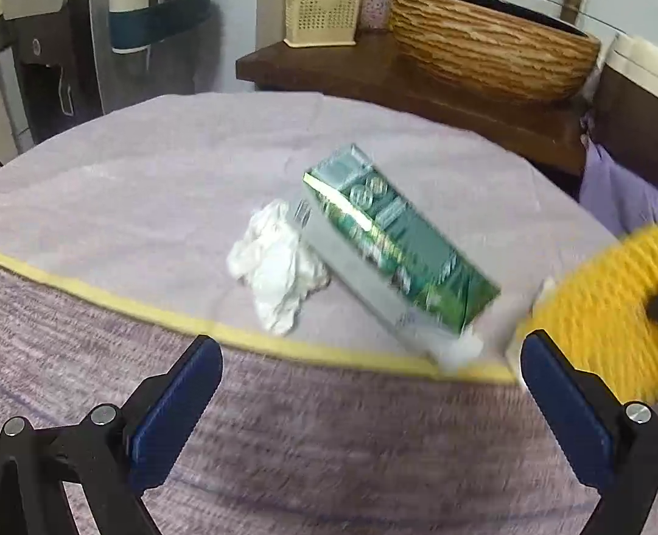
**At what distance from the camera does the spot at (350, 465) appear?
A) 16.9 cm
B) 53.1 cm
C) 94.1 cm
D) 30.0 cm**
A

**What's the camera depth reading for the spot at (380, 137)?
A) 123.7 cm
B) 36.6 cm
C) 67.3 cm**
B

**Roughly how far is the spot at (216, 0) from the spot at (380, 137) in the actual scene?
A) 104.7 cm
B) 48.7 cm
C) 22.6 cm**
B

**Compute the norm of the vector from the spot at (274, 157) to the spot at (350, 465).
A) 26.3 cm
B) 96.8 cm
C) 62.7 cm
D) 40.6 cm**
A

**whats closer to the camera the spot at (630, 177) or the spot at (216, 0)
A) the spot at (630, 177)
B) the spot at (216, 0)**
A

